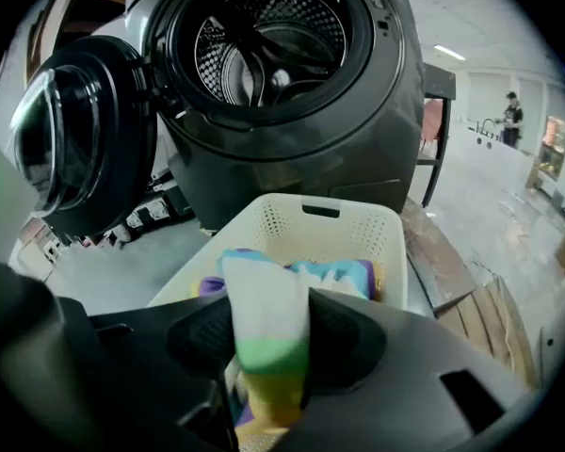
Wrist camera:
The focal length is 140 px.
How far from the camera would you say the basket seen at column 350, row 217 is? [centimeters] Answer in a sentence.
From the viewpoint of this photo, the basket seen at column 350, row 217 is 22.8 centimeters away.
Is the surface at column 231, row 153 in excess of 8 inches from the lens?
Yep
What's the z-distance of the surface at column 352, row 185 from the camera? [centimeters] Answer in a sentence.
In camera coordinates, the surface at column 352, row 185 has a depth of 28.0 centimeters.
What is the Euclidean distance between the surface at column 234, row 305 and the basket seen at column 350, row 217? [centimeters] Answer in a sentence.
The surface at column 234, row 305 and the basket seen at column 350, row 217 are 21.8 centimeters apart.
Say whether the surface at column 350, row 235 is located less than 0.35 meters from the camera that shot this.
Yep
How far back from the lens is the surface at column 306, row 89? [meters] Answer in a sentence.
The depth of the surface at column 306, row 89 is 0.187 meters.
